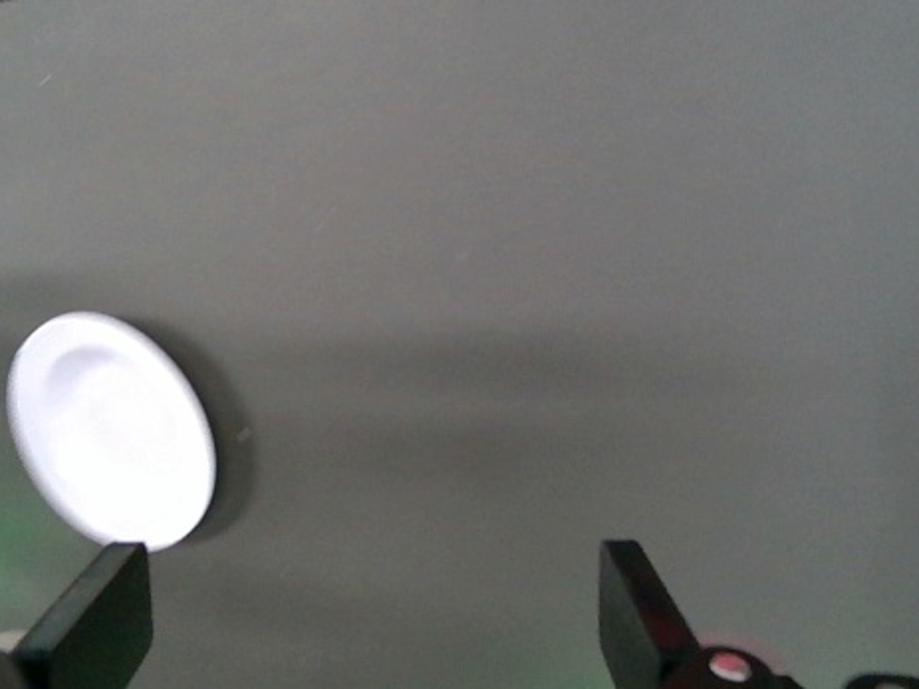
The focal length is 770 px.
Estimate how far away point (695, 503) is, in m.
0.51
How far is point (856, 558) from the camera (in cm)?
48.3
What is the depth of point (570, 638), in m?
0.58
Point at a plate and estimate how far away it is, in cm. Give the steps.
Position in the image: (108, 417)
Edges: (50, 320), (171, 543)
Apparent size = √((171 - 50)² + (543 - 320)²) = 254 px
Real size ≈ 21.7 cm
Distance from the camera = focal length × real size / apparent size = 770 × 21.7 / 254 = 65.8 cm
